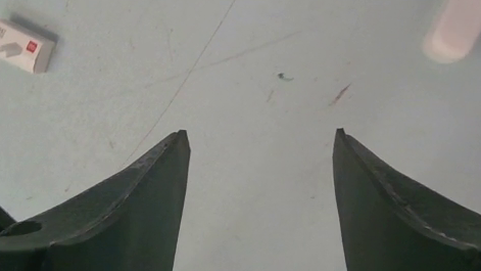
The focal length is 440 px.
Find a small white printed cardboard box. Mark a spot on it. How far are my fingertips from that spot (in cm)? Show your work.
Where the fingertips would meet: at (259, 141), depth: about 14.9 cm
Small white printed cardboard box: at (15, 44), depth: about 37.5 cm
Ahead = object depth - fingertip depth = 37.5 - 14.9 = 22.6 cm
Right of the fingertips: about -21.1 cm
Down from the fingertips: about -5.7 cm
Straight-line distance = sqrt(ahead^2 + right^2 + down^2) = sqrt(22.6^2 + (-21.1)^2 + (-5.7)^2) = 31.4 cm
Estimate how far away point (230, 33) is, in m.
0.362
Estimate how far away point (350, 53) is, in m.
0.346
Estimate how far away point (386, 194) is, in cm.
9.5
